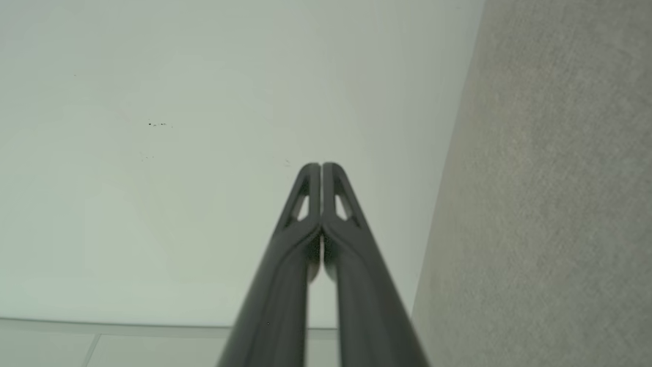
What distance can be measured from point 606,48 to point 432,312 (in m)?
0.37

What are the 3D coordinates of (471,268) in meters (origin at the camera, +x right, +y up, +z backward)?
(0.130, -0.075, -0.328)

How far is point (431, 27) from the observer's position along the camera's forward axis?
1.421ft

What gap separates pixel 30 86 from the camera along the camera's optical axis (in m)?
0.44

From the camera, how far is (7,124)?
469 millimetres

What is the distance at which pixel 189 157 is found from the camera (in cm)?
50.0

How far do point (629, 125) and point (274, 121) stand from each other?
0.39m

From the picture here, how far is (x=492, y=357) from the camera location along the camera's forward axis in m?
0.29

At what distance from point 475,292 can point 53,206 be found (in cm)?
60.5

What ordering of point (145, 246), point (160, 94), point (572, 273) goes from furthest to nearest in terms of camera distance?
1. point (145, 246)
2. point (160, 94)
3. point (572, 273)

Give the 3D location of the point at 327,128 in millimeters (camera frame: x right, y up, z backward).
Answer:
(2, 78, -498)

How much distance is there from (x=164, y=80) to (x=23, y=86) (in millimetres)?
193

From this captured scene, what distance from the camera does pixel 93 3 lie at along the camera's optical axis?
39.2 cm

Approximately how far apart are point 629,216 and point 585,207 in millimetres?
25

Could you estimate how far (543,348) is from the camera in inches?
8.82

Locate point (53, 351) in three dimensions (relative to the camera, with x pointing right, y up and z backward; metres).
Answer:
(-0.526, -0.326, -0.685)

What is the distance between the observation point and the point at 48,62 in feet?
1.40

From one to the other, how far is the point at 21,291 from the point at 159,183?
1.340 feet

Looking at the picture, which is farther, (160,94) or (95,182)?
(95,182)

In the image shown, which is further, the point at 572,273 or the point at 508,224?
the point at 508,224

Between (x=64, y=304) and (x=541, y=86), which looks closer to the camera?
(x=541, y=86)

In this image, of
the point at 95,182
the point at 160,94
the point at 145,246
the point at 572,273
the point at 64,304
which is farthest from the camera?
the point at 64,304

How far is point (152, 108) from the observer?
45.8 centimetres
